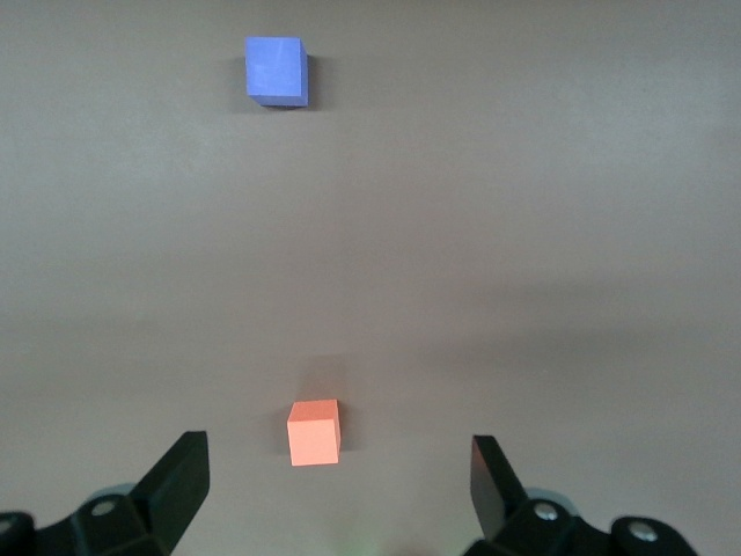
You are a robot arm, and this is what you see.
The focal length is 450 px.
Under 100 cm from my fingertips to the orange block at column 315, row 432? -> Yes.
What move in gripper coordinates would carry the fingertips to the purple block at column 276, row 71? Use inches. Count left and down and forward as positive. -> [3.6, -9.8, 13.9]
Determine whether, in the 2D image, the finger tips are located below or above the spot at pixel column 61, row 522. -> Above.
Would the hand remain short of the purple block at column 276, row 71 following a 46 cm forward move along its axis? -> No.
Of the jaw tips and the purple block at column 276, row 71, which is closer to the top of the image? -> The purple block at column 276, row 71.
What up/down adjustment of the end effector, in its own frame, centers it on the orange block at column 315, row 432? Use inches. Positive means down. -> 7.3
